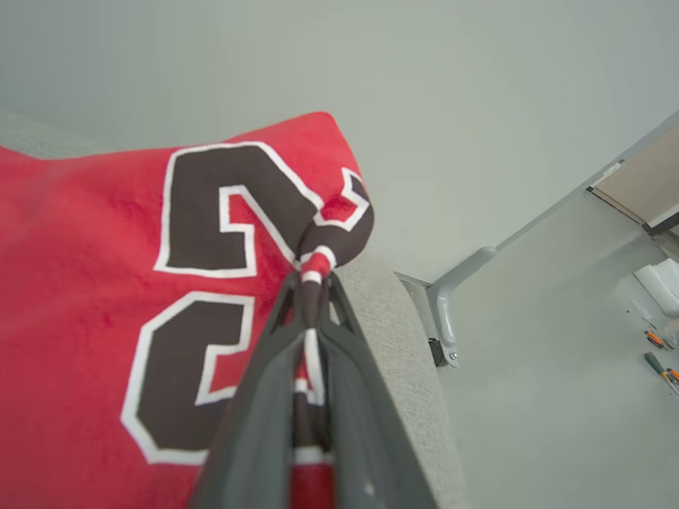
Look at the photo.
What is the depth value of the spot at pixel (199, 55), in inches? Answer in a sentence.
The z-distance from the camera to the spot at pixel (199, 55) is 17.1 in.
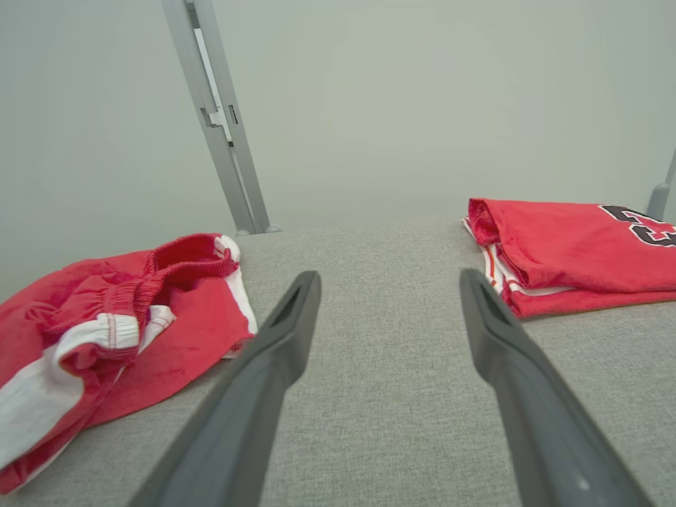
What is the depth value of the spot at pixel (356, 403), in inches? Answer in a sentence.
The z-distance from the camera to the spot at pixel (356, 403) is 8.8 in.
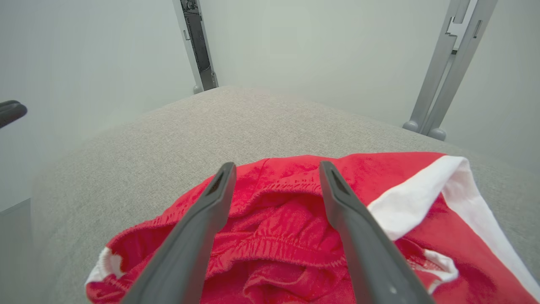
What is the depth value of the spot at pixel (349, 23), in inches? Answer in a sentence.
The z-distance from the camera to the spot at pixel (349, 23) is 22.9 in.
